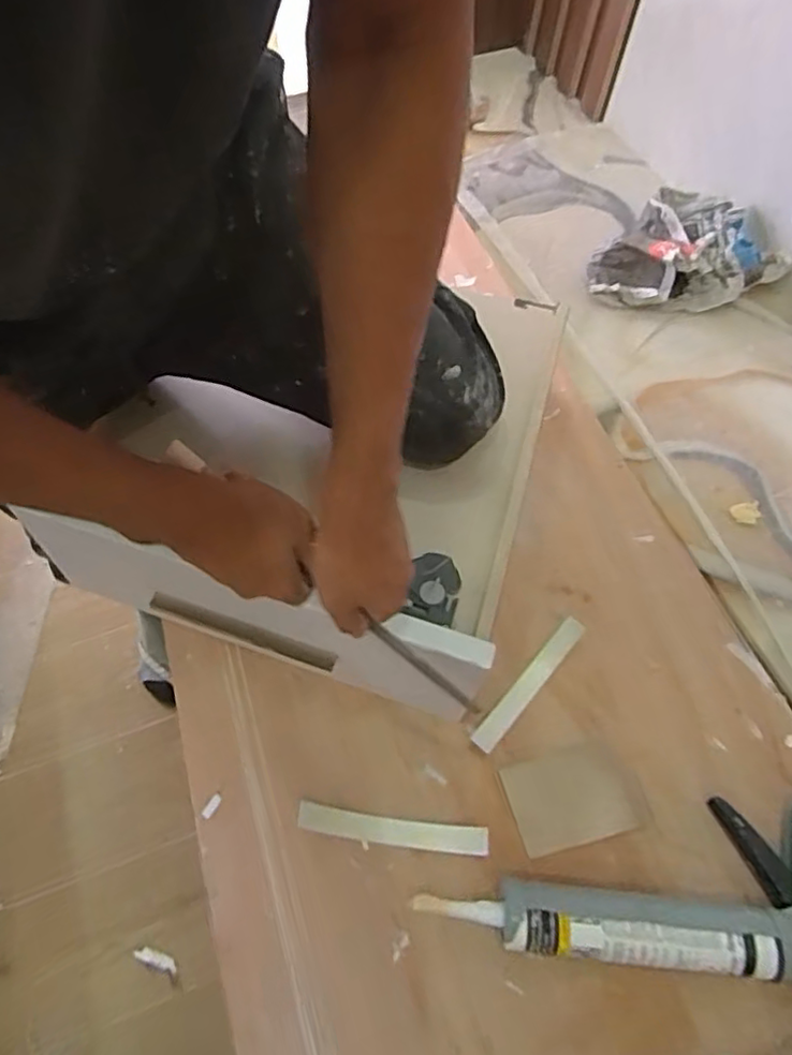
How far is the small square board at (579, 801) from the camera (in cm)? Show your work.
Edges: (512, 815), (632, 779)
Physical size ≈ 12.2 cm
Apparent size = √((632 − 512)² + (815 − 779)²) = 125 px
Focal length ≈ 660 px
Depth = focal length × physical size ÷ apparent size = 660 × 12.2 ÷ 125 = 64.4 cm
